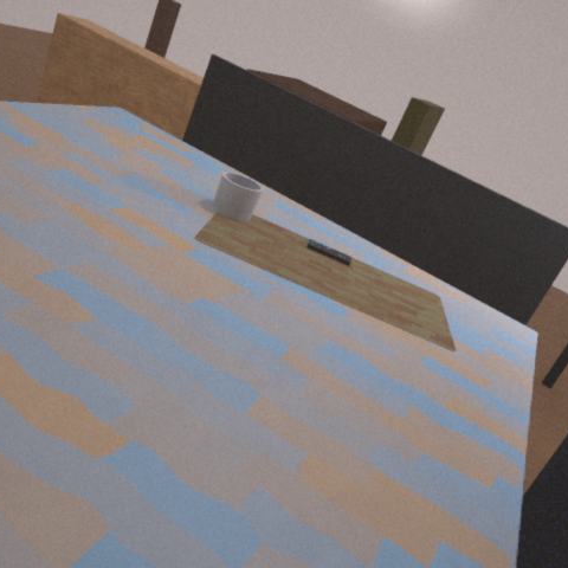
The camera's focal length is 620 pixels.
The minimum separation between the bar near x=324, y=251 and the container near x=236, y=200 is 10.4 cm.
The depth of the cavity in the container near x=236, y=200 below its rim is 5.0 cm.
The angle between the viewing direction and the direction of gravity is 68°.
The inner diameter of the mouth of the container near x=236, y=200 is 6.2 cm.
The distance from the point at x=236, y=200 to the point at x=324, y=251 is 16.7 cm.
